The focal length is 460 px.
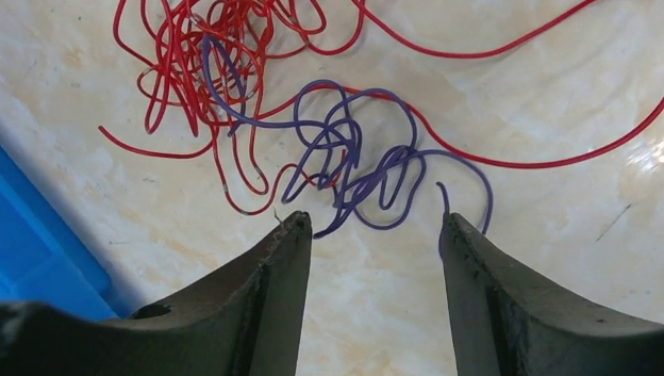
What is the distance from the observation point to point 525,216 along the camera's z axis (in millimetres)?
185

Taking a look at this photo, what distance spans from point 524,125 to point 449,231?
6.2cm

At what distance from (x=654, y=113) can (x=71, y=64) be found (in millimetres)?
268

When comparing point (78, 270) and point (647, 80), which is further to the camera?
point (78, 270)

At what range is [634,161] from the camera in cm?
16.0

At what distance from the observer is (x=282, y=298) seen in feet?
0.351

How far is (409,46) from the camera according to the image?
0.175m

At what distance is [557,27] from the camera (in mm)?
152

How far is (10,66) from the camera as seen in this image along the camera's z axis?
26.4cm

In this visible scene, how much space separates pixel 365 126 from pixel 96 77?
145 millimetres

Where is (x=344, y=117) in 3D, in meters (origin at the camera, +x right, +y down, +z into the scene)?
(0.006, -0.030, 0.198)

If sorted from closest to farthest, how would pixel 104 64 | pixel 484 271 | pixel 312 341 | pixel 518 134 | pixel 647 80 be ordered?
pixel 484 271
pixel 647 80
pixel 518 134
pixel 104 64
pixel 312 341

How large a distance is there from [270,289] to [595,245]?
14.6cm

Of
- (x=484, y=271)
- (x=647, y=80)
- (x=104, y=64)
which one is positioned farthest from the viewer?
(x=104, y=64)

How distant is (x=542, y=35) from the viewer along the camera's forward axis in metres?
0.155

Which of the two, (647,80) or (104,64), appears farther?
(104,64)

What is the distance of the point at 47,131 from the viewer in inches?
10.83

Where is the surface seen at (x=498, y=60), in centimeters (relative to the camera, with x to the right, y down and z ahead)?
(6.2, -4.8, 16.4)

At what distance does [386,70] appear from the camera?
0.598 feet

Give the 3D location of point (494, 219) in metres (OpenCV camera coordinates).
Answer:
(0.069, 0.014, 0.191)

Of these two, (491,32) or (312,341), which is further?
(312,341)

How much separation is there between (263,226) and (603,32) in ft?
0.576

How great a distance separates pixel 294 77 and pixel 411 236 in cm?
8.9
